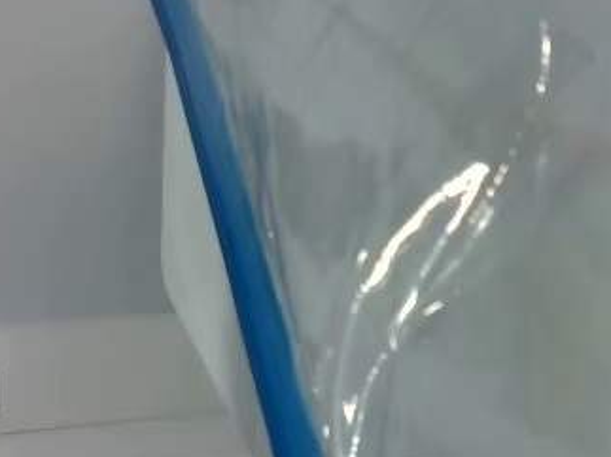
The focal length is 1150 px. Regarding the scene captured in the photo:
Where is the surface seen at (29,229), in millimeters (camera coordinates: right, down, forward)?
(-227, 1, 961)

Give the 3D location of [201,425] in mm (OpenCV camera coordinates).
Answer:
(-135, 256, 1493)

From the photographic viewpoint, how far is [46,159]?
917 millimetres

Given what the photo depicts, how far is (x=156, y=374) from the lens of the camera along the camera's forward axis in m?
1.427

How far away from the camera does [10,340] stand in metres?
1.383

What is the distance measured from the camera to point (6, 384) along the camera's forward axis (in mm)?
1411

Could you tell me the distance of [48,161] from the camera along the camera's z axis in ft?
3.010

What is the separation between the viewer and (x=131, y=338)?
139.1 cm

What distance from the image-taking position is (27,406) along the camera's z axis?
1.427 meters

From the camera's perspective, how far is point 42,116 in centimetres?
88.7

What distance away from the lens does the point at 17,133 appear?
89.3cm
